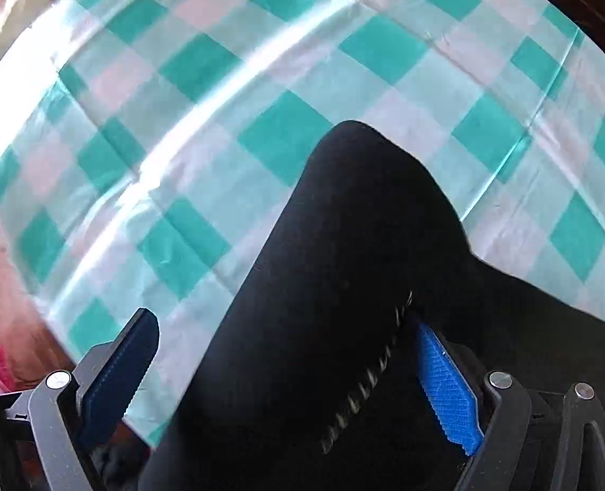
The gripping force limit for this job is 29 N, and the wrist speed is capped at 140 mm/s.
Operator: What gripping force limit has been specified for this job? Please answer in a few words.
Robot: 29 N
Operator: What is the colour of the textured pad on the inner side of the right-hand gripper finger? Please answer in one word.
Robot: Blue
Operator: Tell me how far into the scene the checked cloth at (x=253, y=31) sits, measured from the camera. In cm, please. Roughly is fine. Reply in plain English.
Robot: Close to 25 cm.
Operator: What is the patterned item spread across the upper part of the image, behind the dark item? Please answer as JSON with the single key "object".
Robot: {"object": "checked tablecloth"}
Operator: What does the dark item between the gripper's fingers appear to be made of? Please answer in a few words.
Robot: Some kind of fabric
